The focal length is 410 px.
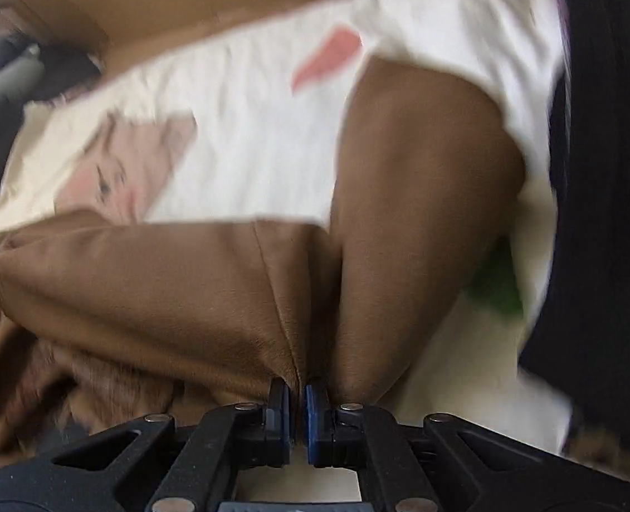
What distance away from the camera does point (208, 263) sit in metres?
0.144

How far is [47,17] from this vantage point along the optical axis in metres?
0.590

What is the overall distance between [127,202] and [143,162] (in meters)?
0.046

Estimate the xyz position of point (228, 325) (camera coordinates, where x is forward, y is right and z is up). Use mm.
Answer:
(136, -29, -23)

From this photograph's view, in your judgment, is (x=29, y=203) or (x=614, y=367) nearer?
(x=614, y=367)

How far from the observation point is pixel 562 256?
0.140 meters

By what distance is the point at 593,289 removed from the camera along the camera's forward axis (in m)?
0.129

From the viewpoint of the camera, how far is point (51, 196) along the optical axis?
0.444 metres

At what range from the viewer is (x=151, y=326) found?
5.40 inches

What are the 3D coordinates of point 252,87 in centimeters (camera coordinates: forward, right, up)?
(36.1, -5.6, 15.6)

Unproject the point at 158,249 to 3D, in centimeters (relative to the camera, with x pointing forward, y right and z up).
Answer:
(14.8, -5.8, 0.3)

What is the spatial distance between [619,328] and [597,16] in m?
0.127

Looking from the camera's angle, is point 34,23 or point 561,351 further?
point 34,23

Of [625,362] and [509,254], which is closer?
[625,362]

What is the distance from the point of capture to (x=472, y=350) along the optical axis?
18.7 centimetres

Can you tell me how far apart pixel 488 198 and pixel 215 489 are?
0.486ft

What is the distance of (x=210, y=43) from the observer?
44.5 centimetres

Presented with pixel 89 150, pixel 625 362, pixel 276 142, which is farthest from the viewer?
pixel 89 150

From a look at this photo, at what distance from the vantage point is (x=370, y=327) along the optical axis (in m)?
0.138

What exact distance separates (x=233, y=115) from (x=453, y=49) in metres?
0.195

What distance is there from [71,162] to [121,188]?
152 millimetres

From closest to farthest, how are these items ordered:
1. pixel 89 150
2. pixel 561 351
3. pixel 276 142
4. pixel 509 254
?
pixel 561 351 < pixel 509 254 < pixel 276 142 < pixel 89 150

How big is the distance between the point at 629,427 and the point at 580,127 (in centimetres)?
11.1
